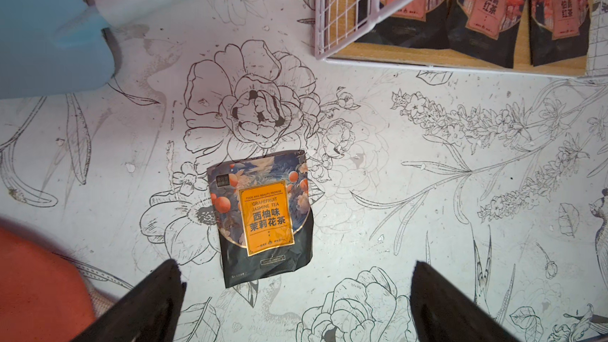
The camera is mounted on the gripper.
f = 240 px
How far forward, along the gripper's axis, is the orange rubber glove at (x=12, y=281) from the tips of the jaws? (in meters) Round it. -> 0.04 m
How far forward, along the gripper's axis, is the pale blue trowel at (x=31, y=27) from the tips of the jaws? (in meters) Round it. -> 0.10 m
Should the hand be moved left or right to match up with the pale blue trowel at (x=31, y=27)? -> left
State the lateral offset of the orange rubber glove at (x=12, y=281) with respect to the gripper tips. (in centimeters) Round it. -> left by 18 cm
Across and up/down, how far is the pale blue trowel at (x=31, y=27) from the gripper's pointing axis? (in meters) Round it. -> left by 0.16 m / up by 0.08 m
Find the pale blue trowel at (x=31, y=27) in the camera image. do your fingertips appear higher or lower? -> lower
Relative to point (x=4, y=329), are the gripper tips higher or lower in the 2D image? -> higher
